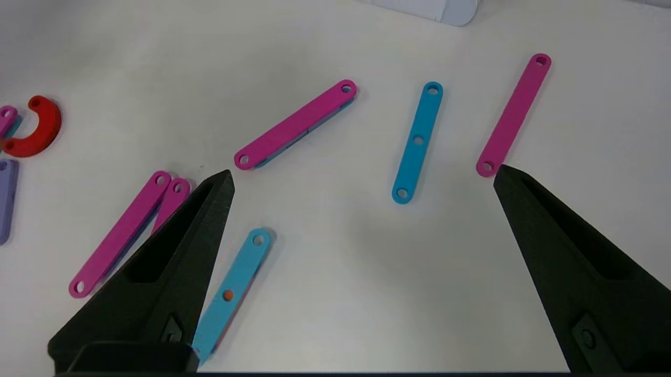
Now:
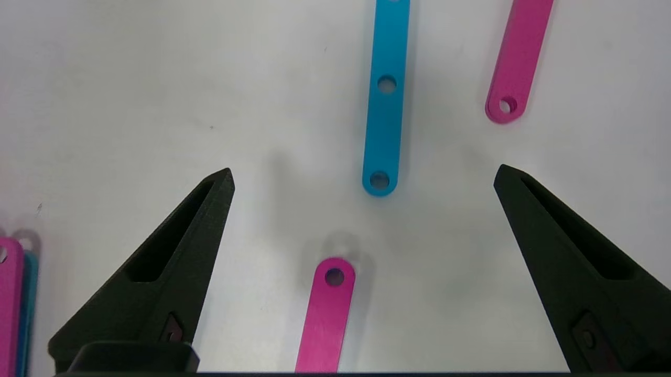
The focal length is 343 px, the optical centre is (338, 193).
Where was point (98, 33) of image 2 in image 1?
[258, 82]
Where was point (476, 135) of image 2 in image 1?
[467, 180]
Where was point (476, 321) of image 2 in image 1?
[446, 293]
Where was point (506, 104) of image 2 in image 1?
[488, 165]
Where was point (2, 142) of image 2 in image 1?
[190, 130]
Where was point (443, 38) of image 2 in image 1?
[458, 120]
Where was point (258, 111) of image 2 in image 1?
[339, 141]
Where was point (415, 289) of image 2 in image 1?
[411, 265]
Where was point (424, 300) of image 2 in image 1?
[416, 273]
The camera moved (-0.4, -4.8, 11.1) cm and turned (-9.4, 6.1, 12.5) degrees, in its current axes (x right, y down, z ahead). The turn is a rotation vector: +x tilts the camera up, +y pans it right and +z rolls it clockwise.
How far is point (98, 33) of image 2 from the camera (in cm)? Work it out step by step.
Match in image 1: (258, 82)
Lens distortion: small
With the camera's turn undone = (258, 82) rotated by (9.4, -6.1, -12.5) degrees = (180, 38)
Parallax in x = 180 - 98 = 82 px
Pixels from centre = 180 - 338 = -158 px
Depth = (focal length * move right - pixels from centre * move ahead) / parallax = (343 * (-0.4) - (-158) * 11.1) / 82 = (-137.2 - (-1753.8)) / 82 = 1616.6 / 82 = 19.7 cm
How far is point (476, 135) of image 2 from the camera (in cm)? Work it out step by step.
Match in image 1: (467, 180)
Lens distortion: small
With the camera's turn undone = (467, 180) rotated by (9.4, -6.1, -12.5) degrees = (418, 101)
Parallax in x = 418 - 476 = -58 px
Pixels from centre = 418 - 338 = 80 px
Depth = (focal length * move right - pixels from centre * move ahead) / parallax = (343 * (-0.4) - 80 * 11.1) / (-58) = (-137.2 - 888) / (-58) = -1025.2 / (-58) = 17.7 cm
